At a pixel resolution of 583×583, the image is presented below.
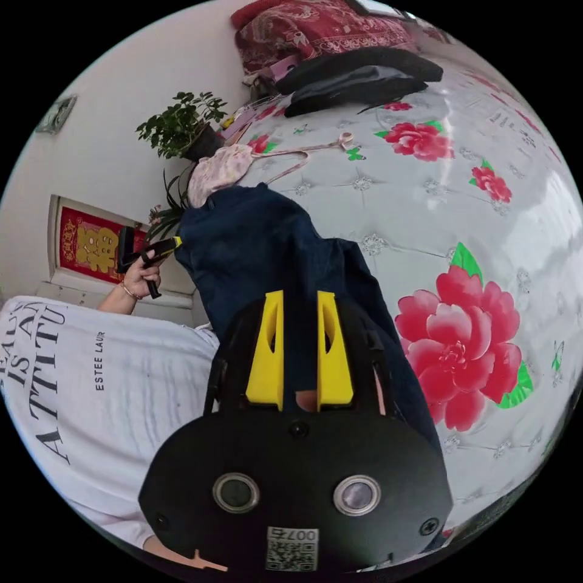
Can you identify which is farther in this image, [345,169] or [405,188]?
[345,169]

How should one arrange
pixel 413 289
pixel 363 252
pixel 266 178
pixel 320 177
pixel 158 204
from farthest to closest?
pixel 158 204 → pixel 266 178 → pixel 320 177 → pixel 363 252 → pixel 413 289

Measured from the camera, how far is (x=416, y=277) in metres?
0.182

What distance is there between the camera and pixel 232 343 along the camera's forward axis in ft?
0.262

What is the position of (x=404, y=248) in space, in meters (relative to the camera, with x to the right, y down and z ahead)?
(0.150, -0.066, 0.194)

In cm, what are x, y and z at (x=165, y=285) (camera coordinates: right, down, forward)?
(-164.9, -15.9, 184.0)

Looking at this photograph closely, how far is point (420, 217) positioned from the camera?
0.606 feet

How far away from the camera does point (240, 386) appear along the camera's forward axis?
0.205 ft

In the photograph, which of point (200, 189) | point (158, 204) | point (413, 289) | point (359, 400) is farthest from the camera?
point (158, 204)

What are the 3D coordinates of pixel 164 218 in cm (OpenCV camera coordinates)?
(-94.1, -57.5, 96.3)

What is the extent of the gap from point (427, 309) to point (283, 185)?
0.364 meters

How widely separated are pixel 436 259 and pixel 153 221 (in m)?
1.484

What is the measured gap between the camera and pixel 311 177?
29.9 cm

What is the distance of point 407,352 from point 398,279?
9.3 cm

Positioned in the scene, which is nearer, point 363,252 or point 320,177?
point 363,252

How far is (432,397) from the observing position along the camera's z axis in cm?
14.4

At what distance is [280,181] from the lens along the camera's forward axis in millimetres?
343

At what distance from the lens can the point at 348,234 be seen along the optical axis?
24.1 cm

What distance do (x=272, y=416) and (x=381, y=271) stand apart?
8.53 inches

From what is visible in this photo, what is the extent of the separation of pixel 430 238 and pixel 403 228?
0.042 meters

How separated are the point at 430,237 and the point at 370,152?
0.212 meters

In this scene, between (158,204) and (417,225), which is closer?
(417,225)

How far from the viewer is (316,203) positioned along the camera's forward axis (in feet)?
0.920
